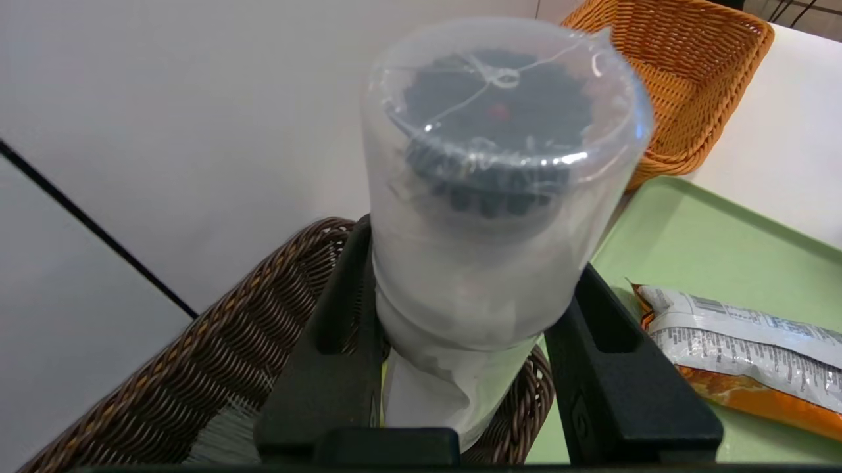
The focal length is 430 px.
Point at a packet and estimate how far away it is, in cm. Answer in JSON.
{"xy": [758, 360], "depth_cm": 28.7}
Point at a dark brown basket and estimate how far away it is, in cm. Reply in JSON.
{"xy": [141, 426], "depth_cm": 24.9}
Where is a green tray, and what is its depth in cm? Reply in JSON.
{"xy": [691, 244], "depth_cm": 40.7}
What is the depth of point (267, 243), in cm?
28.0
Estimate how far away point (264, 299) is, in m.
0.28
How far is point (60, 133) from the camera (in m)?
0.16
